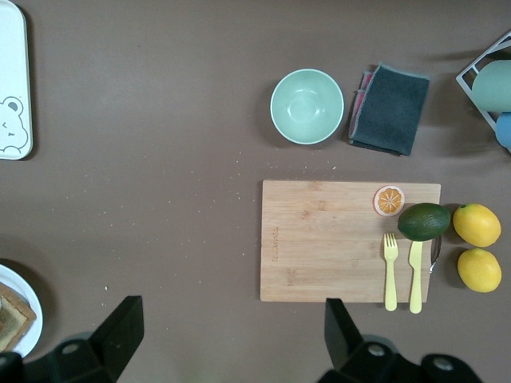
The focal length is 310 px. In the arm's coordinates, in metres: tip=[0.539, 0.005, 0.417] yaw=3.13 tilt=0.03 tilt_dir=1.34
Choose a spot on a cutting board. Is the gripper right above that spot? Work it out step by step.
Cutting board: at (319, 238)
Spot straight below the gripper: (250, 192)
Error right in the picture ≈ 0.129 m
Error up in the picture ≈ -0.088 m
Picture right, in the arm's axes = (cos(yaw), sin(yaw)) = (cos(3.13), sin(3.13)) = (-1.000, 0.012)
Picture up, in the arm's axes = (-sin(yaw), cos(yaw)) = (-0.012, -1.000)
Move = error right × picture right + error up × picture up = 0.129 × (-1.000, 0.012) + (-0.088) × (-0.012, -1.000) = (-0.128, 0.090) m
New position = tip + move = (0.539, 0.005) + (-0.128, 0.090) = (0.411, 0.095) m
Length of the move = √((-0.128)² + 0.090²) = 0.156 m
Lined up (within 0.02 m)? 0.156 ≥ 0.02, so no
